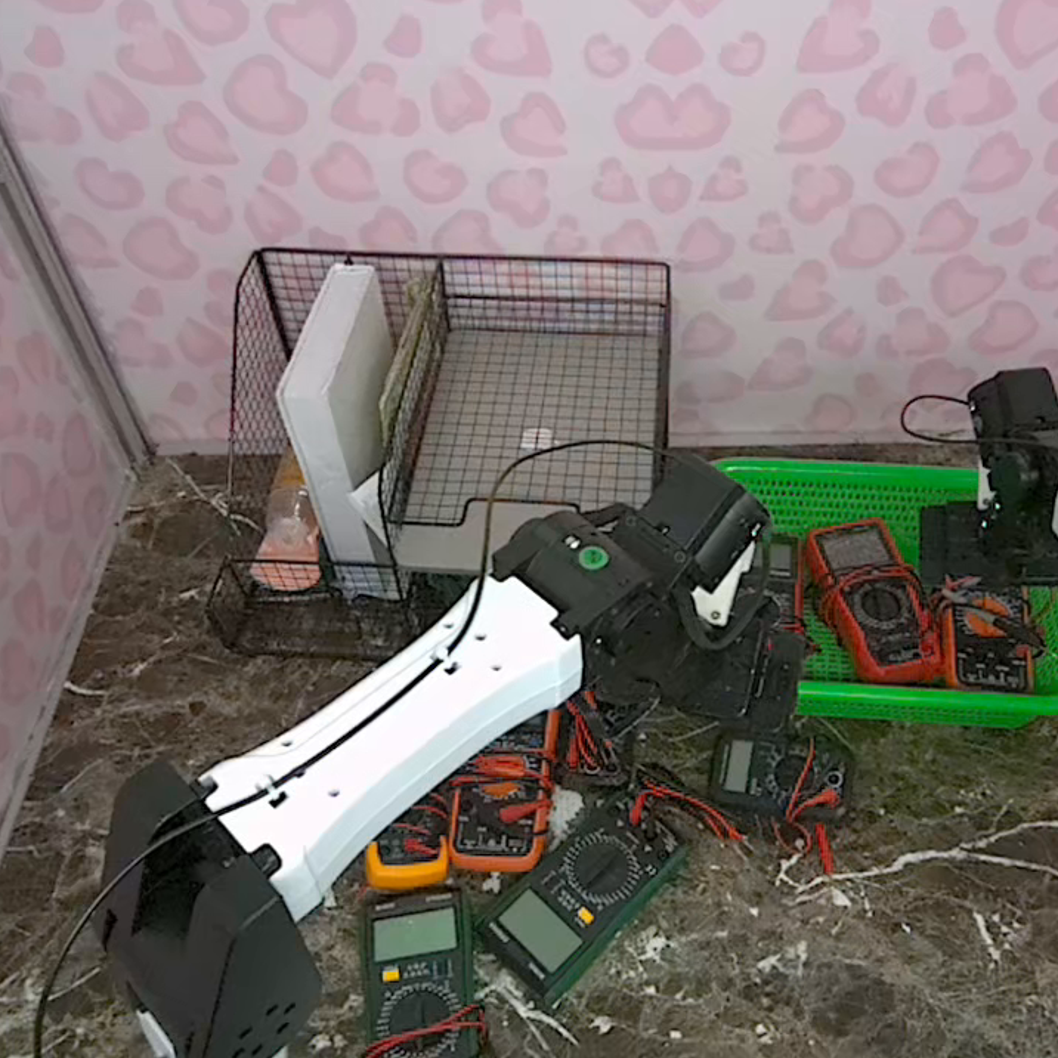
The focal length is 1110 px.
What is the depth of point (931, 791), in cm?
96.3
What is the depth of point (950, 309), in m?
1.144
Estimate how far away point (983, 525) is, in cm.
87.7
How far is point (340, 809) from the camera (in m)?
0.470
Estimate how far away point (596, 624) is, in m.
0.542
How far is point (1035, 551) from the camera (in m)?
0.843
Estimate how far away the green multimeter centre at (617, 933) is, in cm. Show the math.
Edge pixels: (550, 1009), (684, 857)
Real size ≈ 15.6 cm
Size in the image = √((684 - 550)² + (1009 - 857)²) = 203 px
Distance = focal length × real size / size in the image = 1110 × 15.6 / 203 = 85.3 cm
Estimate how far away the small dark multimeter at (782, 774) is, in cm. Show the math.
Edge pixels: (709, 762), (854, 786)
Real size ≈ 12.3 cm
Size in the image = √((854 - 709)² + (786 - 762)²) = 147 px
Distance = focal length × real size / size in the image = 1110 × 12.3 / 147 = 92.9 cm
